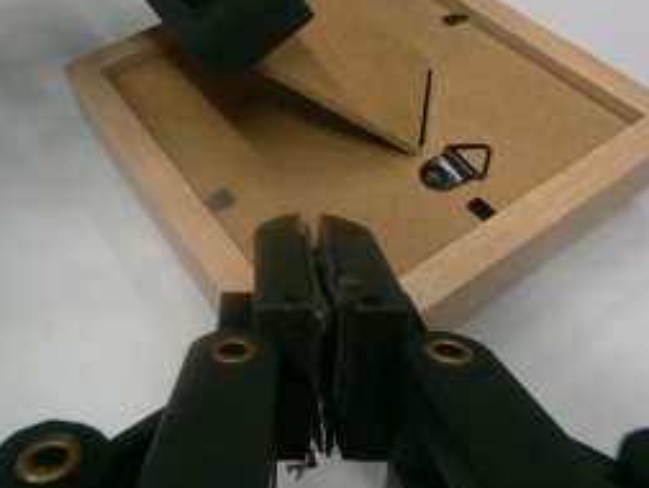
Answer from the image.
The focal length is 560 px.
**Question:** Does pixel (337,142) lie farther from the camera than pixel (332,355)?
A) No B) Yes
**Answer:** B

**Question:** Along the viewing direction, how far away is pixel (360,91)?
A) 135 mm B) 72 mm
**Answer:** A

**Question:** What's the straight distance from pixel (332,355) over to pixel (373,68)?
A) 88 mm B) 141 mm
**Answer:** A

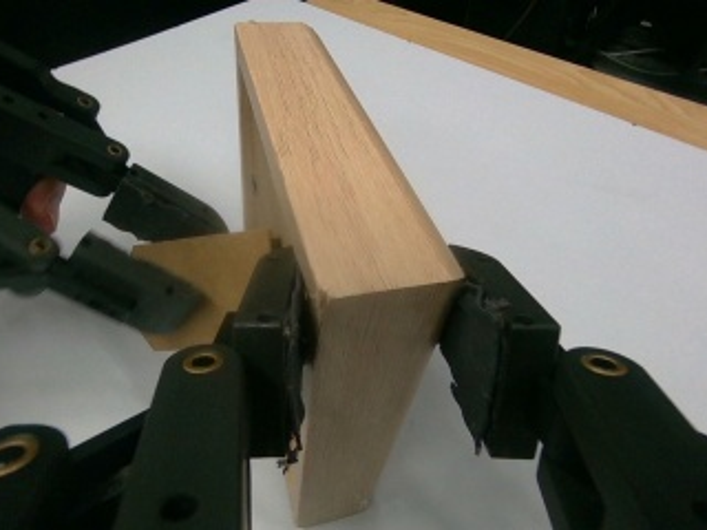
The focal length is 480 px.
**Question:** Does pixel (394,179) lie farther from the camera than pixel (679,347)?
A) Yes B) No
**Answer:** B

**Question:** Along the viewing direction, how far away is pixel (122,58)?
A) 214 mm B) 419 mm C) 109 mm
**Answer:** B

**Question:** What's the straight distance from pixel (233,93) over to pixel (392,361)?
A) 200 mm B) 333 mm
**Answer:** B

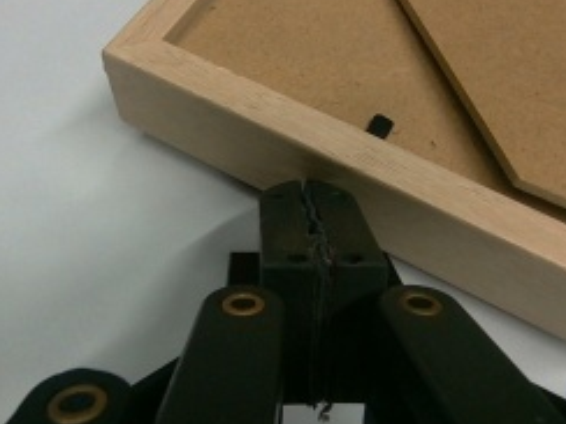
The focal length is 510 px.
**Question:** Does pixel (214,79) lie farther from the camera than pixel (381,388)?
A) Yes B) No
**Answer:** A

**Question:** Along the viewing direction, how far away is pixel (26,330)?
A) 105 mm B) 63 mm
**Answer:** A

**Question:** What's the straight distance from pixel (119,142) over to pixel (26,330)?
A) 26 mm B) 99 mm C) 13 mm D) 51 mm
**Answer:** D

